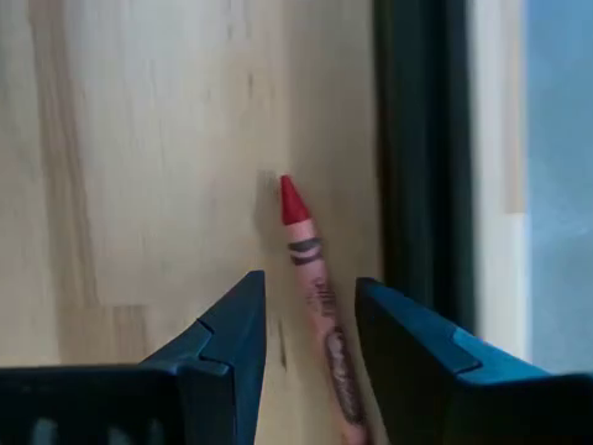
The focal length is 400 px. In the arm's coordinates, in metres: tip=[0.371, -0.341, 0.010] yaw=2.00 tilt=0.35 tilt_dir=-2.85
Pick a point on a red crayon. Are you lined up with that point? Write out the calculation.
Red crayon: at (309, 265)
Going straight down, the gripper lands at: (318, 286)
Error right in the picture: about -0.002 m
Error up in the picture: about 0.007 m
Picture right, in the arm's axes = (cos(yaw), sin(yaw)) = (cos(2.00), sin(2.00)) = (-0.416, 0.909)
Picture up, in the arm's axes = (-sin(yaw), cos(yaw)) = (-0.909, -0.416)
Move = error right * picture right + error up * picture up = -0.002 * (-0.416, 0.909) + 0.007 * (-0.909, -0.416) = (-0.006, -0.005) m
Target = tip + move = (0.371, -0.341) + (-0.006, -0.005) = (0.365, -0.346) m
Distance to move = sqrt((-0.006)^2 + (-0.005)^2) = 0.008 m
Lined up (within 0.02 m)? 0.008 < 0.02, so yes
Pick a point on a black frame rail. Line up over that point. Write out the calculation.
Black frame rail: at (420, 148)
Going straight down, the gripper lands at: (318, 286)
Error right in the picture: about 0.026 m
Error up in the picture: about 0.038 m
Picture right, in the arm's axes = (cos(yaw), sin(yaw)) = (cos(2.00), sin(2.00)) = (-0.416, 0.909)
Picture up, in the arm's axes = (-sin(yaw), cos(yaw)) = (-0.909, -0.416)
Move = error right * picture right + error up * picture up = 0.026 * (-0.416, 0.909) + 0.038 * (-0.909, -0.416) = (-0.045, 0.008) m
Target = tip + move = (0.371, -0.341) + (-0.045, 0.008) = (0.326, -0.333) m
Distance to move = sqrt((-0.045)^2 + 0.008^2) = 0.046 m
Lined up before the move (within 0.02 m)? 0.046 >= 0.02, so no
